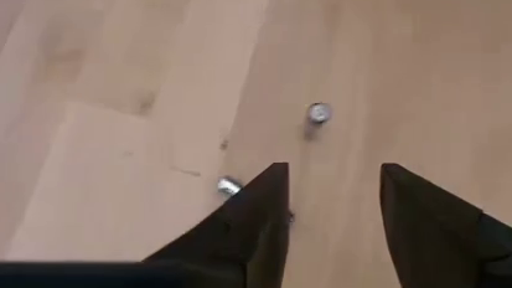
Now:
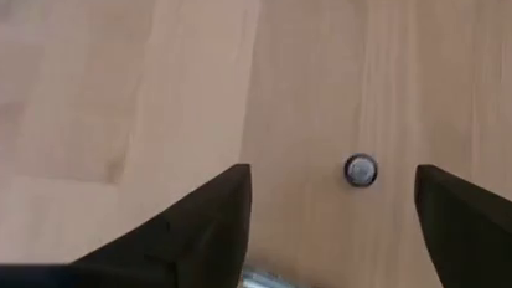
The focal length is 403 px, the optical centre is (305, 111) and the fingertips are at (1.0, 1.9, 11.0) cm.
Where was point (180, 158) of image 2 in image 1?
[195, 104]
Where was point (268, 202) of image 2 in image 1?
[250, 136]
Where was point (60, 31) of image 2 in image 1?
[118, 5]
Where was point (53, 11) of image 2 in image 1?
out of view
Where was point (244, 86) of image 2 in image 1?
[246, 60]
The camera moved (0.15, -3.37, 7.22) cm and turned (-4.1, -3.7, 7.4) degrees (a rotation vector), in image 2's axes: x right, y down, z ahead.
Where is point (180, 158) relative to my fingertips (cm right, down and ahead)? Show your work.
Same point in image 1: (195, 104)
Lens distortion: small
Without the rotation = (195, 104) rotated by (4.1, 3.7, -7.4) degrees = (220, 88)
Parallax in y = 88 - 158 = -70 px
Pixels from centre = 88 - 111 = -23 px
Depth = (focal length * move down - pixels from centre * move ahead) / parallax = (403 * (-3.37) - (-23) * 7.22) / (-70) = (-1358.11 - (-166.06)) / (-70) = -1192.05 / (-70) = 17.0 cm
Right of the camera = (x - centre x) * depth / focal length = (180 - 305) * 17.0 / 403 = -5.3 cm
Down from the camera = (y - centre y) * depth / focal length = (158 - 111) * 17.0 / 403 = 2.0 cm
Offset = (right, down, depth) - fingertips = (-5.3, 2.0, 17.0) - (1.0, 1.9, 11.0) = (-6.3, 0.1, 6.0) cm
Between the fingers? no
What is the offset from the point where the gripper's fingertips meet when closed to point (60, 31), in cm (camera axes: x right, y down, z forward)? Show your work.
Same point in image 1: (118, 5)
Lens distortion: small
Without the rotation = (118, 5) rotated by (4.1, 3.7, -7.4) degrees = (132, 0)
Parallax in x = 132 - 60 = 72 px
Pixels from centre = 132 - 305 = -173 px
Depth = (focal length * move right - pixels from centre * move ahead) / parallax = (403 * 0.15 - (-173) * 7.22) / 72 = (60.45 - (-1249.06)) / 72 = 1309.51 / 72 = 18.2 cm
Right of the camera ~ -11.2 cm
Down from the camera ~ -3.7 cm
Offset = (right, down, depth) - fingertips = (-11.2, -3.7, 18.2) - (1.0, 1.9, 11.0) = (-12.2, -5.6, 7.2) cm
Between the fingers? no
